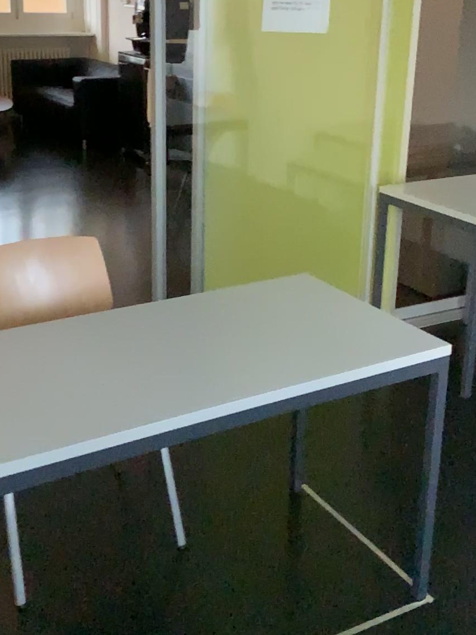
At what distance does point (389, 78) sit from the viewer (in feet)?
11.9

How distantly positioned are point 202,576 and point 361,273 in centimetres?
184

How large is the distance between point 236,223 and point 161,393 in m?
1.75

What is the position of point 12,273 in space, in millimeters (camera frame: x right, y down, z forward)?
(-646, -125, 2515)

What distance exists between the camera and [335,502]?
2.83 m

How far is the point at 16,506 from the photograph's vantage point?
2.71 metres

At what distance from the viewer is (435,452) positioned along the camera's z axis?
2.33m

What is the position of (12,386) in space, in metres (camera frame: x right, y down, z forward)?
(-0.48, 0.15, 1.91)

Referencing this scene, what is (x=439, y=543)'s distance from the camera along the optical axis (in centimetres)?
266

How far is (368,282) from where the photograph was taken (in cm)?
398

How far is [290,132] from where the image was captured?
11.6ft

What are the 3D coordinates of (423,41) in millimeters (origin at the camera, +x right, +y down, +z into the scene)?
(897, -1332, 4169)

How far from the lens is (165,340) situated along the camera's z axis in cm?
216

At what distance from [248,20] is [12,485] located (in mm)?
2215

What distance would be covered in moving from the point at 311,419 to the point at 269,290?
0.98 meters

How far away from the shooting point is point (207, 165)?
340cm
